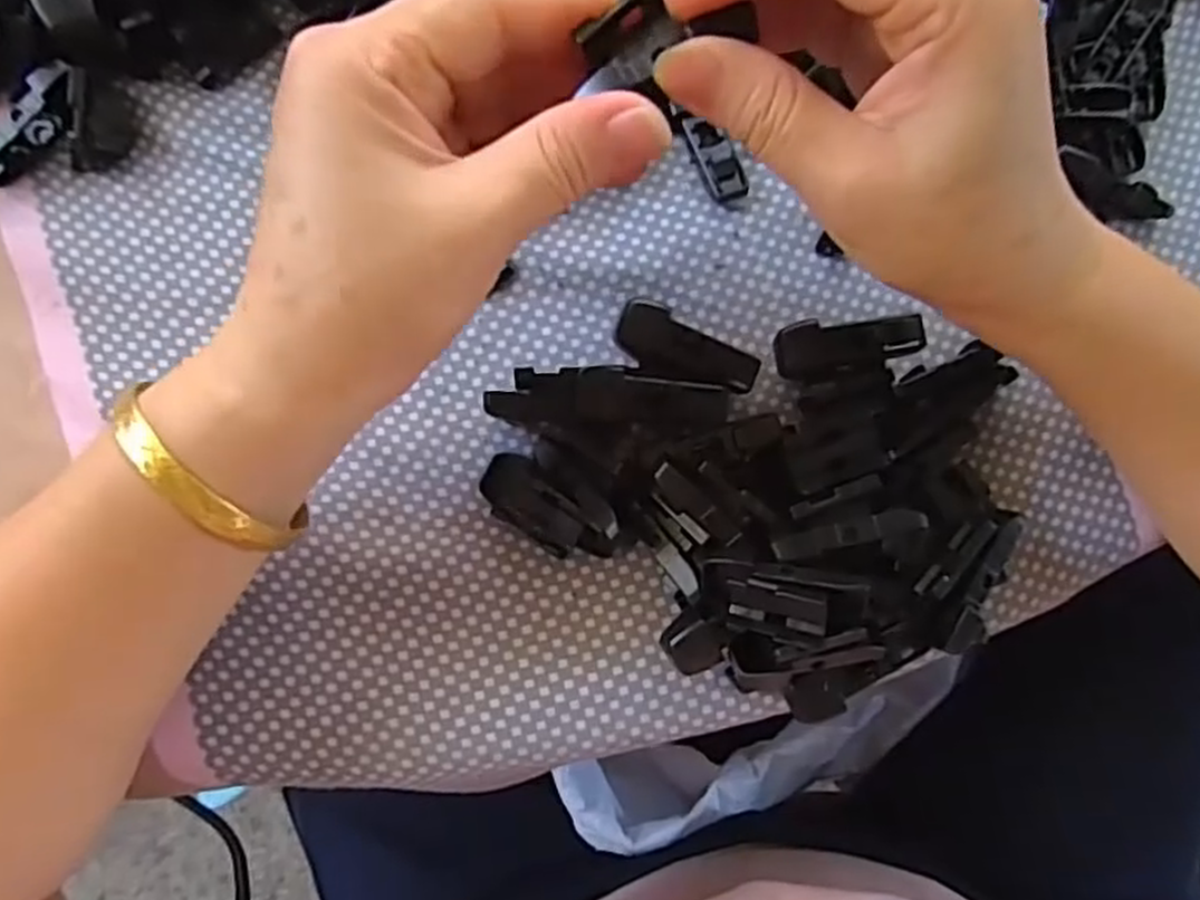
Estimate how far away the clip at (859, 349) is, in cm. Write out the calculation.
Edges: (774, 359), (925, 333)
Actual size: about 5.1 cm
Apparent size = sqrt((925 - 774)^2 + (359 - 333)^2) = 153 px
Focal length: about 850 px
Distance from the camera = focal length * actual size / apparent size = 850 * 5.1 / 153 = 28.3 cm
